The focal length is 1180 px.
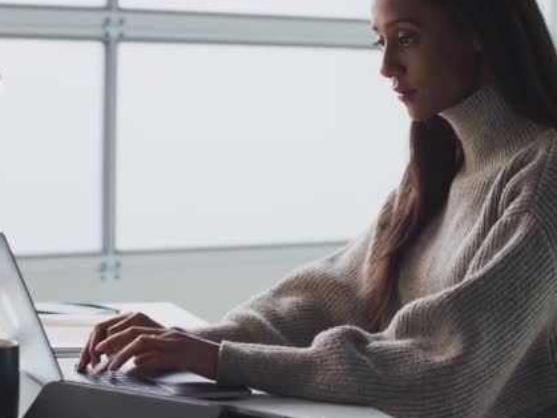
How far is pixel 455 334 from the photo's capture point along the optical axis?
1.44m

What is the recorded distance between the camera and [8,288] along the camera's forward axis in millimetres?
1465

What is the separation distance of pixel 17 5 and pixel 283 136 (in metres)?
0.99

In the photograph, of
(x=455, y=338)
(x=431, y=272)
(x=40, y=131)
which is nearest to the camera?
(x=455, y=338)

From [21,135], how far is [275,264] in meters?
0.97

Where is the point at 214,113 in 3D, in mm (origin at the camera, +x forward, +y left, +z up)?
(3855, 208, 311)

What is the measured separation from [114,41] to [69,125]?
11.7 inches

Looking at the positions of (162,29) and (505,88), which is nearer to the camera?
(505,88)

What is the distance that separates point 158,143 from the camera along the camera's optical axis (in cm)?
380

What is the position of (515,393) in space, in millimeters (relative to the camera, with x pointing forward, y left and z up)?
(1540, -307, -239)

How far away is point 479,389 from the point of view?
1.44 meters

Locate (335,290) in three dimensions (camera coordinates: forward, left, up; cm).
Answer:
(185, -9, -13)

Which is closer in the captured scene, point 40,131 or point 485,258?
point 485,258

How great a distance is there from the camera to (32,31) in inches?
140

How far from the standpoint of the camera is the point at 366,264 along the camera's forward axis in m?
1.85

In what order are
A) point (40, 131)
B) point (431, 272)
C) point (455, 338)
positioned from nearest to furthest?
point (455, 338), point (431, 272), point (40, 131)

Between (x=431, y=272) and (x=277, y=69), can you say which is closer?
(x=431, y=272)

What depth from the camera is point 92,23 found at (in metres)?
3.62

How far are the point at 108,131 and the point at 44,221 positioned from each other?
35cm

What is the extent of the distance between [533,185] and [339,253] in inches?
19.6

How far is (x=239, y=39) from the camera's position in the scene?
12.7 ft

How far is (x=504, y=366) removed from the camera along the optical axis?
1461 mm

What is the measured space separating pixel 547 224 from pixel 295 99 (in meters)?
2.57
